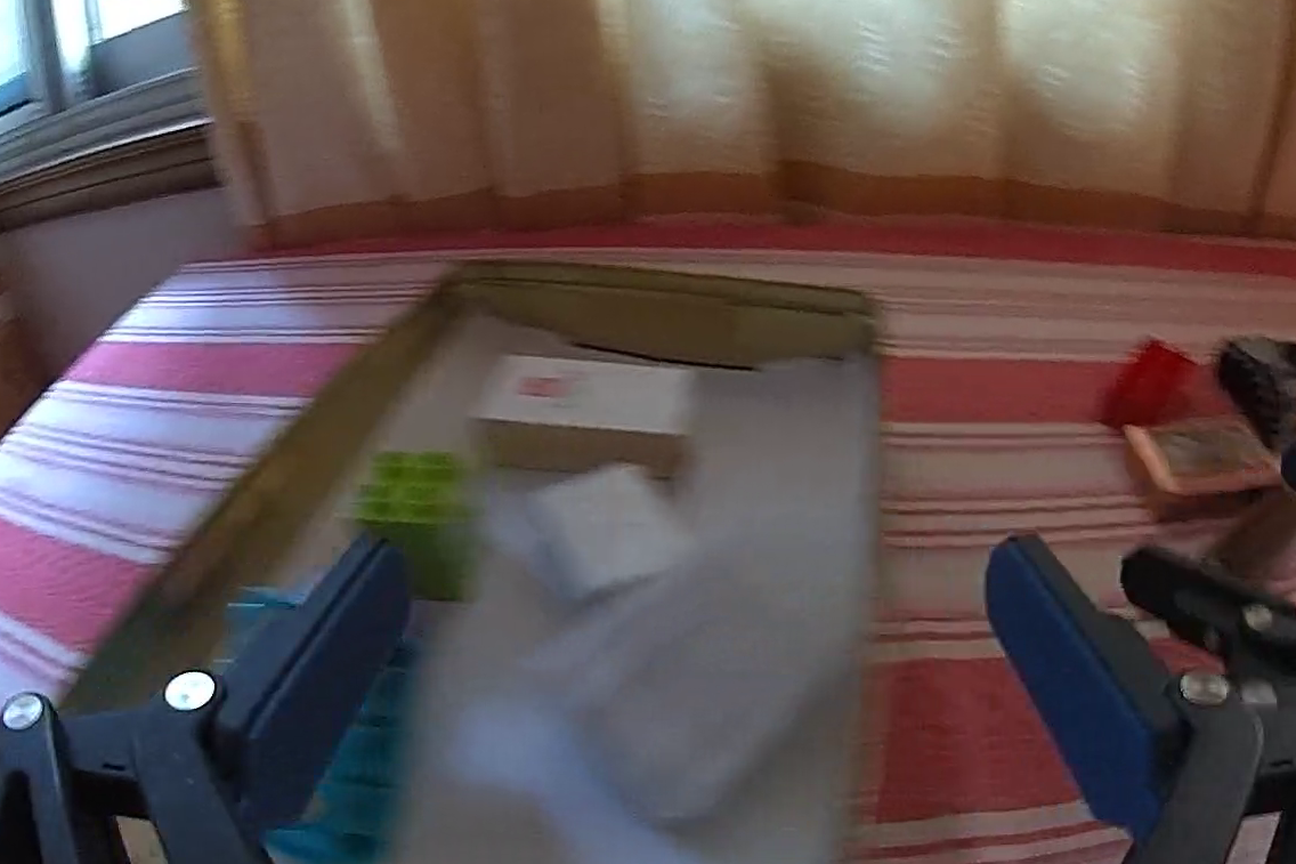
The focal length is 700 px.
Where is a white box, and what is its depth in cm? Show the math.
Position in the image: (547, 413)
Edges: (476, 409), (689, 423)
Apparent size = sqrt((689 - 476)**2 + (423 - 409)**2) = 213 px
Real size ~ 8.1 cm
Depth = focal length * real size / apparent size = 700 * 8.1 / 213 = 26.6 cm
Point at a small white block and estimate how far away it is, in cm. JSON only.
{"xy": [610, 531], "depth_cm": 20.8}
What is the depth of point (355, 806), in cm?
12.9
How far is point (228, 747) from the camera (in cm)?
5.7
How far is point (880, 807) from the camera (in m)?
0.150
